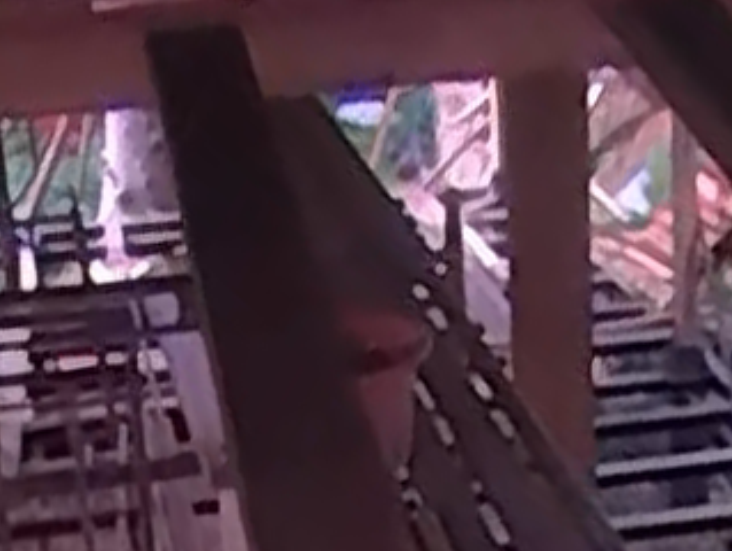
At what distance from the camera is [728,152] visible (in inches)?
47.47

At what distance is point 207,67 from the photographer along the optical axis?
1.162 m

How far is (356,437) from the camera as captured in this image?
945 mm

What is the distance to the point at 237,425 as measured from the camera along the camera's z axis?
0.903 meters

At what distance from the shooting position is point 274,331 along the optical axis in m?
1.010

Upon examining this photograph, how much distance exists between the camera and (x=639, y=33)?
4.239 ft

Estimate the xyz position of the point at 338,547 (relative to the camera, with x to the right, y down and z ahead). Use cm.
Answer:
(-1.3, 13.2, 85.7)

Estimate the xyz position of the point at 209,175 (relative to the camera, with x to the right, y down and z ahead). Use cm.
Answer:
(-9.5, -6.1, 108.6)

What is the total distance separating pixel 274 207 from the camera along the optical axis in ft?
3.578

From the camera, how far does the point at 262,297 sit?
1.036 metres

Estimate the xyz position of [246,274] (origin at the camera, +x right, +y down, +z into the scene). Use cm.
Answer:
(-7.0, -0.1, 104.2)

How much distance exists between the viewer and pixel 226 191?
1.076 meters

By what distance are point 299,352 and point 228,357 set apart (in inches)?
1.56
